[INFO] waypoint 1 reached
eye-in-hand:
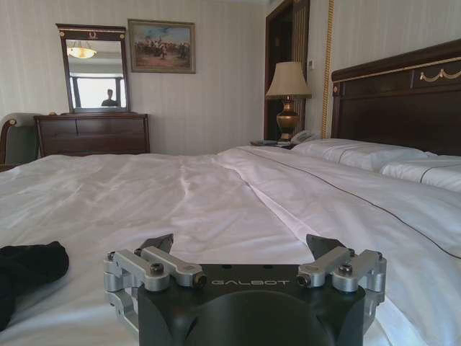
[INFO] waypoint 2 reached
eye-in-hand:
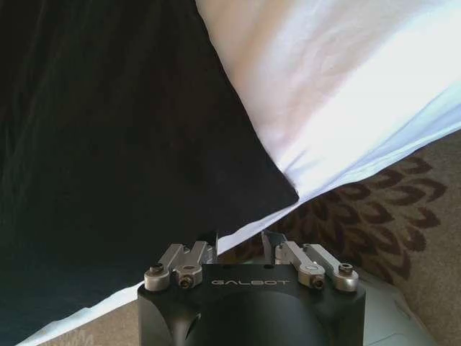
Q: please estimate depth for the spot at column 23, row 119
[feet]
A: 1.0 feet
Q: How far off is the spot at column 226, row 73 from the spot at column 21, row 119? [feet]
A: 0.8 feet
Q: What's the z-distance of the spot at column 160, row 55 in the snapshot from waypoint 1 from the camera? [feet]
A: 11.1 feet
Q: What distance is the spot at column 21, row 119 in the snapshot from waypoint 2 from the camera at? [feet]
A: 1.0 feet
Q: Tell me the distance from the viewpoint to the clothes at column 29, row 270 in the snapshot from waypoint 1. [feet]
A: 1.4 feet
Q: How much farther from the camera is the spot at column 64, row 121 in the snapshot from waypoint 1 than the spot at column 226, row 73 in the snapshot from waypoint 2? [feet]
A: 8.8 feet
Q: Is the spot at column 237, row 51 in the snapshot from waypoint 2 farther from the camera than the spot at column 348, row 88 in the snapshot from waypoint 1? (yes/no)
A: no
